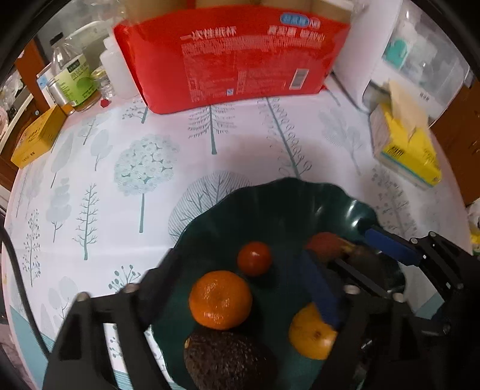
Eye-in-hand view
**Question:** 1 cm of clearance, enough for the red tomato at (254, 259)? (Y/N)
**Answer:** N

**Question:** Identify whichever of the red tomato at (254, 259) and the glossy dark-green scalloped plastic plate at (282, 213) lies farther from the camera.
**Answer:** the glossy dark-green scalloped plastic plate

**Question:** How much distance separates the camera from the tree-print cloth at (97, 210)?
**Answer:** 17 cm

